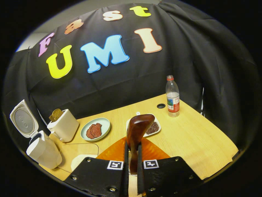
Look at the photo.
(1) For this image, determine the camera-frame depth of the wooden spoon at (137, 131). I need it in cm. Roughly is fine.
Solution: Roughly 9 cm from the viewpoint.
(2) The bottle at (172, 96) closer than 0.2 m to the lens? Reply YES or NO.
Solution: NO
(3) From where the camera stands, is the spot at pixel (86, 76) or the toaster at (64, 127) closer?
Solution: The toaster at (64, 127) is nearer.
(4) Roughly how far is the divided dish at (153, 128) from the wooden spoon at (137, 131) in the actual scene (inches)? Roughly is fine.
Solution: The distance is about 12 in.
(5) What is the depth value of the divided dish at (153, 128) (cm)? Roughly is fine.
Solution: That's 36 cm.
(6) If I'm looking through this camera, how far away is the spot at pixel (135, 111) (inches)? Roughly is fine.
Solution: The depth is 22 in.
